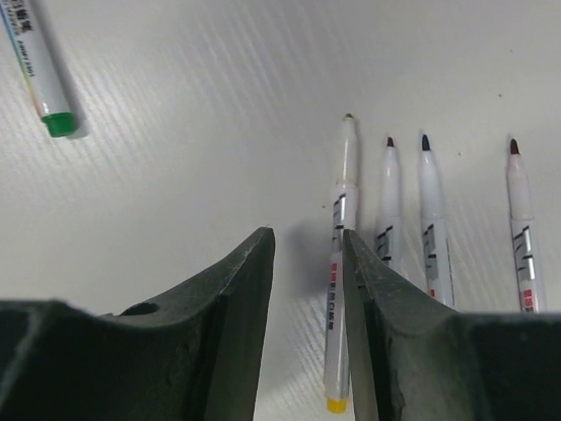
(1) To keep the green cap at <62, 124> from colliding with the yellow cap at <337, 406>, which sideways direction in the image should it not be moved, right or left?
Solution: Right
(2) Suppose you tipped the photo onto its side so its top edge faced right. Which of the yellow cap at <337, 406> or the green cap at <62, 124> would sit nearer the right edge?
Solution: The green cap
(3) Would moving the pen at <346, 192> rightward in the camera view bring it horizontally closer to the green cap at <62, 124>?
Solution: No
